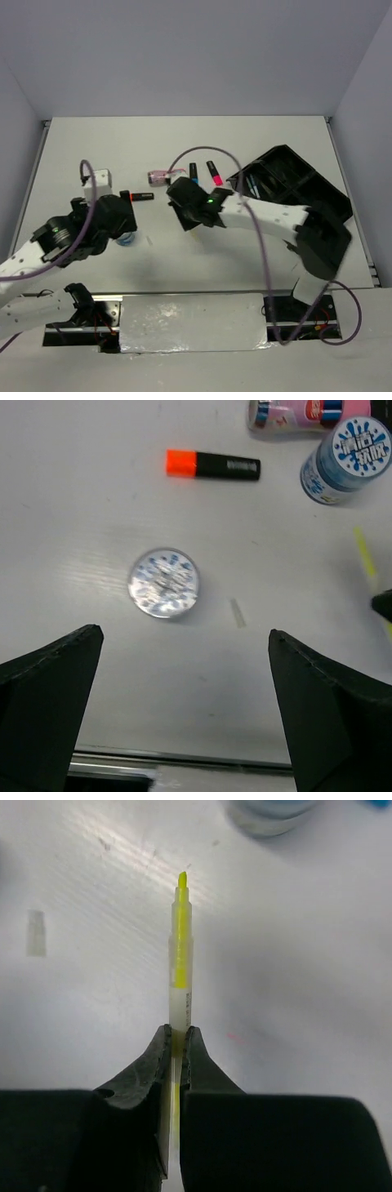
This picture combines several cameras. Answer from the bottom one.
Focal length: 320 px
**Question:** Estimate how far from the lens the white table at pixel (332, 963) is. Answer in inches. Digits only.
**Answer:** 8.7

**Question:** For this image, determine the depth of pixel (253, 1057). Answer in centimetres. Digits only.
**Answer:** 24.2

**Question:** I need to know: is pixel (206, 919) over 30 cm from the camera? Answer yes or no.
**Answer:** no

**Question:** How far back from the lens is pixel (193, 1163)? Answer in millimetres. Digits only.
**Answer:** 30

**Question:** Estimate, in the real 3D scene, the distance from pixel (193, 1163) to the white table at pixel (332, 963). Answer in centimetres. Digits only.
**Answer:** 21.8

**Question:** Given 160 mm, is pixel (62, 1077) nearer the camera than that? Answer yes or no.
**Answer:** no

